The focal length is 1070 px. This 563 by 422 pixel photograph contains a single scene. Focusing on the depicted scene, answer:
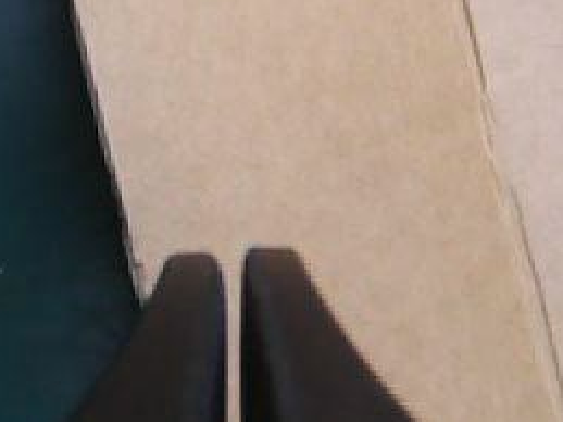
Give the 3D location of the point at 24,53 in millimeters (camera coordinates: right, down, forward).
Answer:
(-55, -33, 225)

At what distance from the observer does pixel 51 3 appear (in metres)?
0.225

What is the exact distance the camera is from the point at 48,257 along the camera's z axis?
0.770ft

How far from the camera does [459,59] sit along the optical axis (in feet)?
0.807

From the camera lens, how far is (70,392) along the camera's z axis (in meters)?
0.240

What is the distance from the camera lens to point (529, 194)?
0.255 m

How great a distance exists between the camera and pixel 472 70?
0.247m

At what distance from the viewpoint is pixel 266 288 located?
0.351 ft

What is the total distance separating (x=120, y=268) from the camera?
238 millimetres

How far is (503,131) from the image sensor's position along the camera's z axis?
251mm
